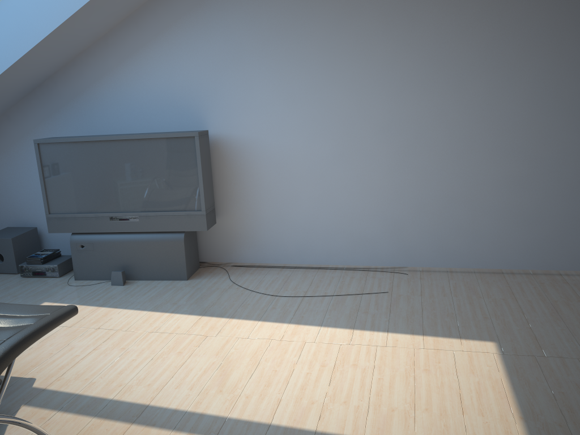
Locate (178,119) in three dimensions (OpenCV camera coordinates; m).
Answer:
(-1.13, -1.00, 5.12)

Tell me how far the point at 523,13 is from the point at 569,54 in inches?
20.3

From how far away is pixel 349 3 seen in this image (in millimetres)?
4495

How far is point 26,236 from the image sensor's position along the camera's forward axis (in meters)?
5.58

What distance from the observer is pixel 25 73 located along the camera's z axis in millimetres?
4955

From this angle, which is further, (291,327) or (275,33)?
(275,33)

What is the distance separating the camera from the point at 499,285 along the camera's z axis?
4435 mm

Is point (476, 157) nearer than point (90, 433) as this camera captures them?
No

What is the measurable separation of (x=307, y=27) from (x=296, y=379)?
315 cm

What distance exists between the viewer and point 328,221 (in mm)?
5001

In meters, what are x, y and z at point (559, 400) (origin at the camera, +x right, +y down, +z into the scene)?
(1.47, 1.00, 2.75)

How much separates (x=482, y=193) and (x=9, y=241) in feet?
15.9

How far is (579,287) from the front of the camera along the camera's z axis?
4290 mm

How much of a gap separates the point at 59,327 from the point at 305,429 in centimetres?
241

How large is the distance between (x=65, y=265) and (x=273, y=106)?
280 centimetres

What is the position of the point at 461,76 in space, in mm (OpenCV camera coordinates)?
(1508, -1239, 4420)

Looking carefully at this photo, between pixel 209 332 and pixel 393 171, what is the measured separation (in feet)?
7.41

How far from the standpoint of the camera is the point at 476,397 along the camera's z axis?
2.82m

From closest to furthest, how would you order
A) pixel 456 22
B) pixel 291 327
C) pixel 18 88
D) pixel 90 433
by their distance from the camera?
pixel 90 433 → pixel 291 327 → pixel 456 22 → pixel 18 88

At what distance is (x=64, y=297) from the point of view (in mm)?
4698

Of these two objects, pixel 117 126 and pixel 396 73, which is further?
pixel 117 126

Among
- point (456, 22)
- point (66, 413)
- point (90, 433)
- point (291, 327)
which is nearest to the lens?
point (90, 433)

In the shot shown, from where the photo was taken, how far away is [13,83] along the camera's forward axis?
5024mm
